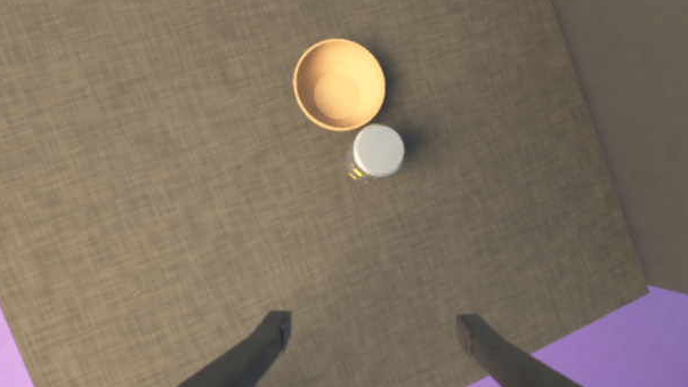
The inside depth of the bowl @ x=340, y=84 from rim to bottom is 4.7 cm.
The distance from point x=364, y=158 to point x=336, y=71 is 19.8 cm.
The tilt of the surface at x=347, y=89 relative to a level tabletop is 0°.
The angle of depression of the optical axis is 83°.
